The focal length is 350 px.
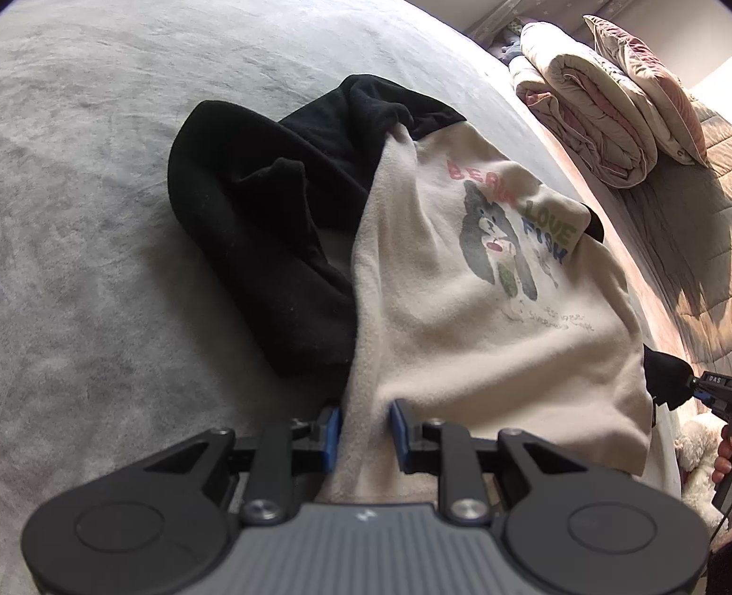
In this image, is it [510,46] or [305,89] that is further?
[510,46]

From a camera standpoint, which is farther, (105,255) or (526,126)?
(526,126)

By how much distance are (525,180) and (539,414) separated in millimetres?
281

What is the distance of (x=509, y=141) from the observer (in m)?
0.506

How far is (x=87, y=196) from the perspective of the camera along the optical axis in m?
0.135

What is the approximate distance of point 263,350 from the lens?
145 millimetres

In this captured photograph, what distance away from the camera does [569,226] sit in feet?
1.209

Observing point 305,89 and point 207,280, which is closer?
point 207,280

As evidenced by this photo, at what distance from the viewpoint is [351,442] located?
128mm

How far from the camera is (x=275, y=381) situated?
14.8 centimetres

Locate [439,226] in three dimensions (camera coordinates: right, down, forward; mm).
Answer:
(54, -53, 254)

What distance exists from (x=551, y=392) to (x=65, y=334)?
0.923 ft

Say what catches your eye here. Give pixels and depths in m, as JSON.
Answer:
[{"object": "grey bed", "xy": [111, 227], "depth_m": 0.137}]

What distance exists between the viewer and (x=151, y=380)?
0.393 feet

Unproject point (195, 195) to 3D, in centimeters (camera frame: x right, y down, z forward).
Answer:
(-8.0, -4.9, 14.8)

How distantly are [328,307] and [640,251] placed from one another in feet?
3.055

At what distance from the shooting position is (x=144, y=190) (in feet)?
0.508

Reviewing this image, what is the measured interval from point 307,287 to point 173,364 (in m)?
0.068
